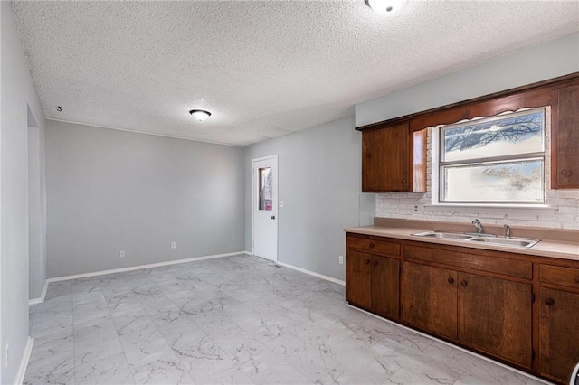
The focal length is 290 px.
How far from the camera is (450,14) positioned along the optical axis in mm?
1855

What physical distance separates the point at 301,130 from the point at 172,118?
2.10 m

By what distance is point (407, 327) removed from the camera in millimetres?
2740

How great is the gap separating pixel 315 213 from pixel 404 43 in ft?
9.64

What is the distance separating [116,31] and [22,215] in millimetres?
1620

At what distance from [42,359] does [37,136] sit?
2.67 meters

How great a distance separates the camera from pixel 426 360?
2236mm

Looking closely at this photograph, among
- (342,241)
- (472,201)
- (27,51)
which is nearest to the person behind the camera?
(27,51)

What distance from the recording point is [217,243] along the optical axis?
6031 millimetres

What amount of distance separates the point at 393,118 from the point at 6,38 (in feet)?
10.5

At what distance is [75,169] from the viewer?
4.49 meters

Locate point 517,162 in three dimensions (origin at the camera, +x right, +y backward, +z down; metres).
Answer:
(2.10, -2.63, -0.28)

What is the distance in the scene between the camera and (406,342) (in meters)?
2.49

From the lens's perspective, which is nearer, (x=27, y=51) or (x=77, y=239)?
(x=27, y=51)

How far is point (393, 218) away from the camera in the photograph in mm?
3488

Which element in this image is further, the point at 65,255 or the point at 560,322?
the point at 65,255

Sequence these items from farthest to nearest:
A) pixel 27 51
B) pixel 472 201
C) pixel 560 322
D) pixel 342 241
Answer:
pixel 342 241
pixel 472 201
pixel 27 51
pixel 560 322

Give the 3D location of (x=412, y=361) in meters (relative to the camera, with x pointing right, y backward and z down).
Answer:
(0.95, -2.21, 1.32)

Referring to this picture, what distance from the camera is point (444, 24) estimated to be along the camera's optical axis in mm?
1970

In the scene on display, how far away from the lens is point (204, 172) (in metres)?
5.87

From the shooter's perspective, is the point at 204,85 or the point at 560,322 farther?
the point at 204,85

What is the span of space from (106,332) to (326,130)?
3.75 m

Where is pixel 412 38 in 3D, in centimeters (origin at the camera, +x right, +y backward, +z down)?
(92, -213, -115)
